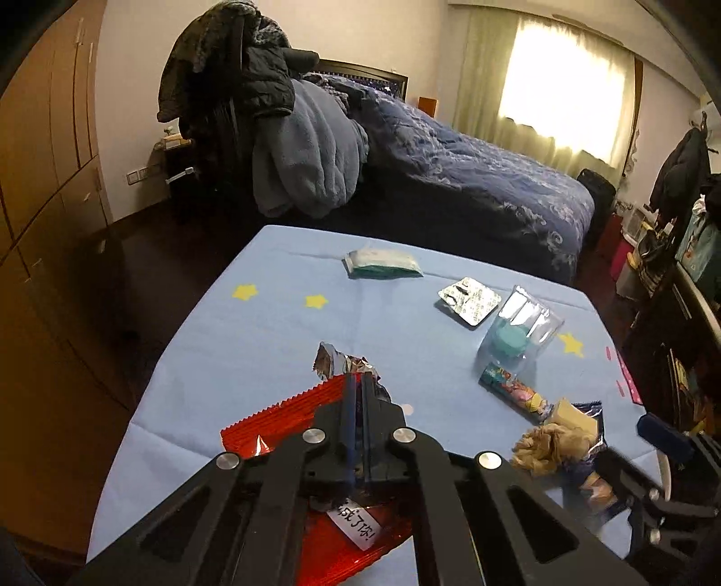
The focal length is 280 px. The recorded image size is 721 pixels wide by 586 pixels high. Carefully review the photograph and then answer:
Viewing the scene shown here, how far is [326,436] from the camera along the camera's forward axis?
0.078m

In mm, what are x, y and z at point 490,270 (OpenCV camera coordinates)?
(199, -58, 373)

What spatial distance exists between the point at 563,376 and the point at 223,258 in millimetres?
1334

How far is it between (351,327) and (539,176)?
1059 millimetres

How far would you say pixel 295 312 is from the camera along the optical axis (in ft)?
0.873

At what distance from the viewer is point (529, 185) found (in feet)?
2.007

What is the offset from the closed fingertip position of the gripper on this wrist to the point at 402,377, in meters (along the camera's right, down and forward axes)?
(0.039, 0.022, 0.094)

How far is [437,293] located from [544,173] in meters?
1.283

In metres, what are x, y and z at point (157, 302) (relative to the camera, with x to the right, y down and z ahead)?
(-0.848, -0.033, 0.955)

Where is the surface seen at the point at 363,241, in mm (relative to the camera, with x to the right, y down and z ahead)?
(10, -97, 384)

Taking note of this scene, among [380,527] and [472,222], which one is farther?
[472,222]

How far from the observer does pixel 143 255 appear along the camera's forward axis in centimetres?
119.0

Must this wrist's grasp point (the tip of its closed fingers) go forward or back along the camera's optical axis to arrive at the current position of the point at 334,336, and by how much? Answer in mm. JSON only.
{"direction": "forward", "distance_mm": 118}

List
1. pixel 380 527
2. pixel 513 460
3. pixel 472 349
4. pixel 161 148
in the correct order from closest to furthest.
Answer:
pixel 380 527, pixel 513 460, pixel 472 349, pixel 161 148

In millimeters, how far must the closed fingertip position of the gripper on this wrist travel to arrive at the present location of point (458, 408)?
122

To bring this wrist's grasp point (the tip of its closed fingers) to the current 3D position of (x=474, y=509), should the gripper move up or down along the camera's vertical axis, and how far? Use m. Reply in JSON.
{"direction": "down", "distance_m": 0.020}

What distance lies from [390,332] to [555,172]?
6.157 feet

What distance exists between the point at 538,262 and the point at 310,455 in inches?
24.72

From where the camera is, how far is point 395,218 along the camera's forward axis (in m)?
0.759

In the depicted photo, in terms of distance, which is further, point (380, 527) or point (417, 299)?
point (417, 299)

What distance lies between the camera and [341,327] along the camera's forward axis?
0.259 m

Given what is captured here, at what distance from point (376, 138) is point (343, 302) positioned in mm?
626

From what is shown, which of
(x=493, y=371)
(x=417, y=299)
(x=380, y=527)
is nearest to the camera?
(x=380, y=527)

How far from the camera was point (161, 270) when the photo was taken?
1109 mm

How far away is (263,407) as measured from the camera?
189 mm

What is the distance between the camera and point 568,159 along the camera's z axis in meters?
1.908

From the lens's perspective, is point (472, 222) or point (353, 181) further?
point (353, 181)
